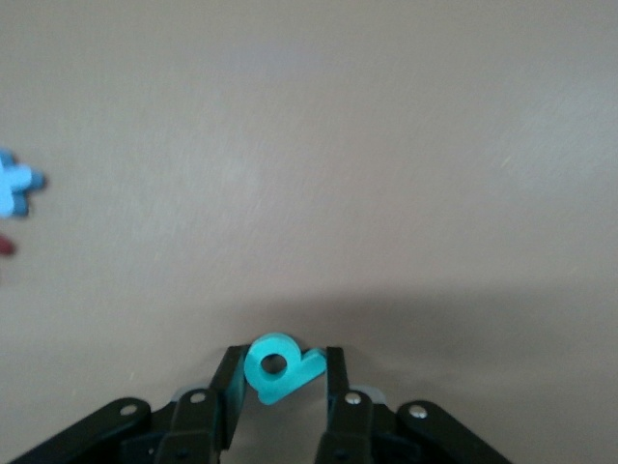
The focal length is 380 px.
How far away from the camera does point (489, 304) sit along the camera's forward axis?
0.538 feet

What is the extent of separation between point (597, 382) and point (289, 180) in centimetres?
16.2

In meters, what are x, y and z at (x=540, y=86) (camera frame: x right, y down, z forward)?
(0.104, -0.067, 0.169)

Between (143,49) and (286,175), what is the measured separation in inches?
3.44

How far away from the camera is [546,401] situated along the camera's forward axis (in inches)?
6.39

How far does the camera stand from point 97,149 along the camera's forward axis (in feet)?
0.546

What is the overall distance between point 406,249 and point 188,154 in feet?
0.346

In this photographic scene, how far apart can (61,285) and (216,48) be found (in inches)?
4.98

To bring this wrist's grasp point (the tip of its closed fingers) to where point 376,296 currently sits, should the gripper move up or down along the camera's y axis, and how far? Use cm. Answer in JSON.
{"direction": "up", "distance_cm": 3.2}

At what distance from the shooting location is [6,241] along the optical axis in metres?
0.164

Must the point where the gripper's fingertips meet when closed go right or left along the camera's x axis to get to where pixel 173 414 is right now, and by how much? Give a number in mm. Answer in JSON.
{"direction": "left", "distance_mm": 32}

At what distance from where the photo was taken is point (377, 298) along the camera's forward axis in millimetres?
164

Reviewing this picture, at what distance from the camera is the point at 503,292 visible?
0.164 m

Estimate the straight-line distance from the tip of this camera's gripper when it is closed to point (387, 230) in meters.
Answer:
0.076

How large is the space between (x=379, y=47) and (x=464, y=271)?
0.353ft

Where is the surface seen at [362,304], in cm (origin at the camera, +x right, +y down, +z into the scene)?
(2.2, 3.1, 16.4)

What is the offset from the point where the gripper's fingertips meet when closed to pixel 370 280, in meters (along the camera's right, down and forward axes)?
(0.037, -0.039, 0.000)

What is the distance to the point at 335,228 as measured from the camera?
6.50 inches

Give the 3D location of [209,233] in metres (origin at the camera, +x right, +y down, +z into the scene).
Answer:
(-0.045, 0.000, 0.165)

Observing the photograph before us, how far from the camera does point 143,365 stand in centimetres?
16.2

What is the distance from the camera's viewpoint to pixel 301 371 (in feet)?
0.493

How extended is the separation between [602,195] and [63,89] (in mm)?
248
